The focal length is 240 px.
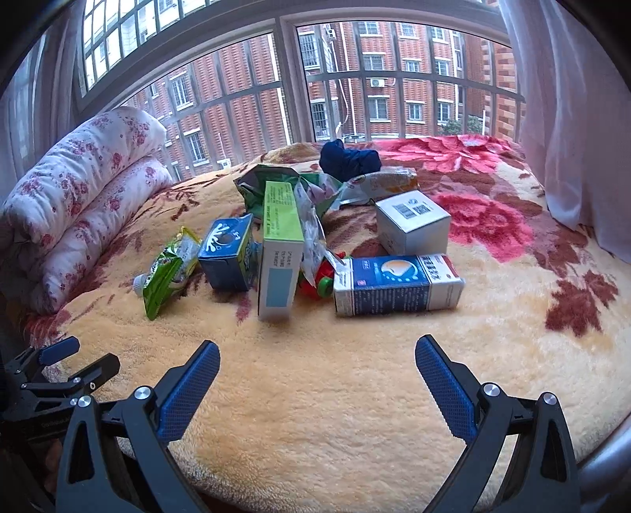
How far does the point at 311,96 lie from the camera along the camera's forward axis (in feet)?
1.92

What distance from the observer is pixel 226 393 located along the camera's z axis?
0.15 metres

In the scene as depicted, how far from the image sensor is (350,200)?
0.34 metres

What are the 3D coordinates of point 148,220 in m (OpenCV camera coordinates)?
(-0.368, -0.117, 0.426)

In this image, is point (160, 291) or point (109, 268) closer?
point (160, 291)

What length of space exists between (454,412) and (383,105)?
2.535 ft

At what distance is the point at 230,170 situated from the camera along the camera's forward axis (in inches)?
23.70

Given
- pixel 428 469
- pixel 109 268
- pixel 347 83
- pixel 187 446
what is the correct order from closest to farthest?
1. pixel 428 469
2. pixel 187 446
3. pixel 109 268
4. pixel 347 83

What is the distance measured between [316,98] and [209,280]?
2.106 feet

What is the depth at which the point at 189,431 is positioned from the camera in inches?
4.97

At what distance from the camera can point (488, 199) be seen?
0.33 meters

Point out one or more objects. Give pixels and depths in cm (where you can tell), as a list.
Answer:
- long blue-and-white box (398, 284): 19.5 cm
- green box (280, 245): 16.8 cm
- grey box (412, 221): 22.2 cm
- blue carton (229, 253): 23.5 cm
- dark blue cloth (347, 158): 37.1 cm
- white curtain (572, 111)

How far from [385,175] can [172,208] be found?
453 mm

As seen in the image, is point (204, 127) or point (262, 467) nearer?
point (262, 467)

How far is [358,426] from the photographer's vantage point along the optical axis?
12.6 cm

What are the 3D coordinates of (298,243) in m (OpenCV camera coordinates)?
(-0.013, -0.022, 0.171)

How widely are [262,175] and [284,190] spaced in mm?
121

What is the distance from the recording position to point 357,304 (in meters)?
0.20
